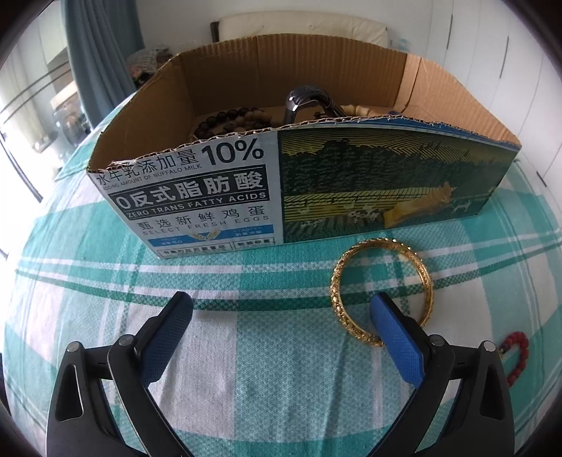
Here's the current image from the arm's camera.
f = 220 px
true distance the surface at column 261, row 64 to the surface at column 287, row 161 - 197 mm
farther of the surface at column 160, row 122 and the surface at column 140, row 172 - the surface at column 160, row 122
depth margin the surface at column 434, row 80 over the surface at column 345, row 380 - 65 mm
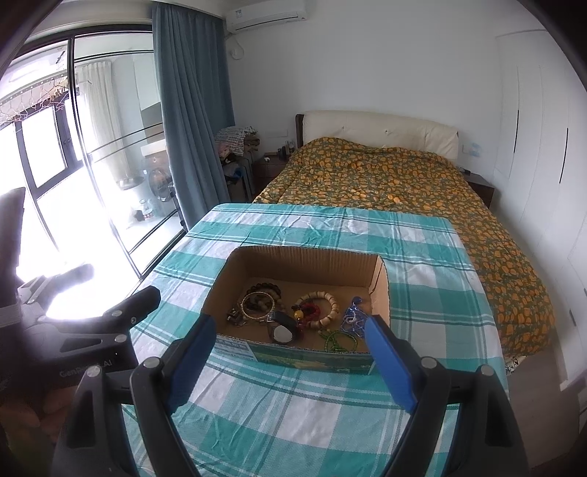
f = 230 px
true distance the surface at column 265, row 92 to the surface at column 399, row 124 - 1497 mm
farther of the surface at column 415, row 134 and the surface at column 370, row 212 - the surface at column 415, row 134
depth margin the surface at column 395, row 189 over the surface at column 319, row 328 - 1110 mm
